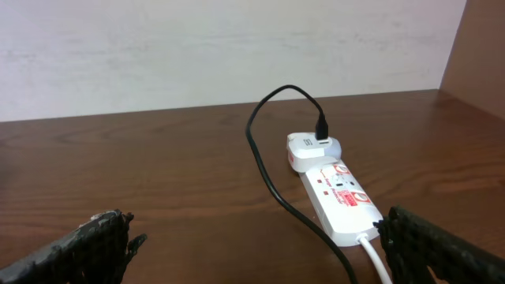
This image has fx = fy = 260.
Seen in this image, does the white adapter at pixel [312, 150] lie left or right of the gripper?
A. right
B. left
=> A.
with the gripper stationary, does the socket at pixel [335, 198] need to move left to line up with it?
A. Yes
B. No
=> A.
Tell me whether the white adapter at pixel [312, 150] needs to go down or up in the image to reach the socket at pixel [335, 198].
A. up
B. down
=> B.
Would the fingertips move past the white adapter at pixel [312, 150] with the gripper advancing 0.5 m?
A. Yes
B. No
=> A.
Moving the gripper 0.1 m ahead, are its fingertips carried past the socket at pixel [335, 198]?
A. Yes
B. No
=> B.
